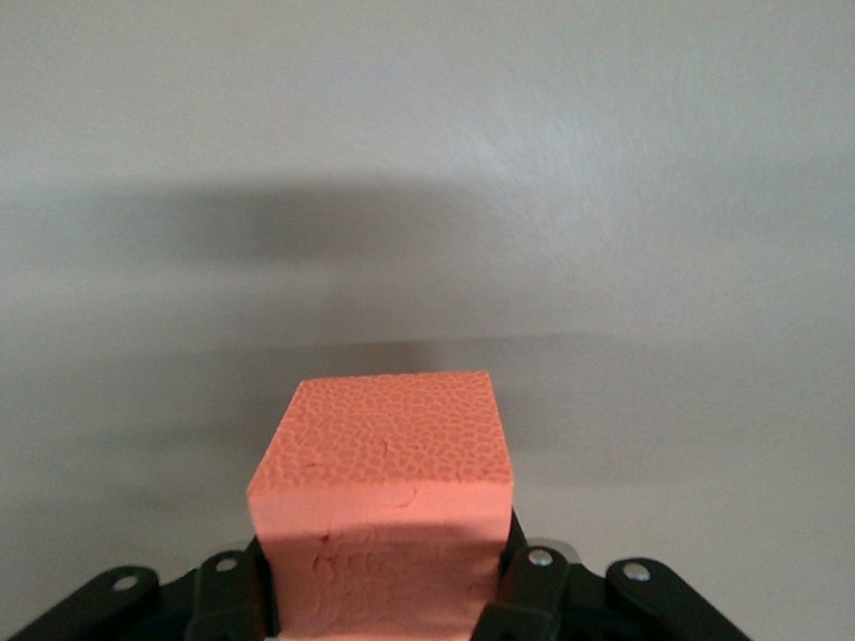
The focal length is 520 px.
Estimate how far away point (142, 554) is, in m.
0.242
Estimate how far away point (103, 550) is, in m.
0.240
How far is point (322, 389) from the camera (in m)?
0.158
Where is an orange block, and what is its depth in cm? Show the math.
Position in the image: (381, 488)
Opposite edges: (250, 506), (510, 506)
Apparent span = 510 - 250 = 260 px
Actual span ≈ 5.9 cm
Depth = focal length × actual span / apparent span = 520 × 5.9 / 260 = 11.8 cm
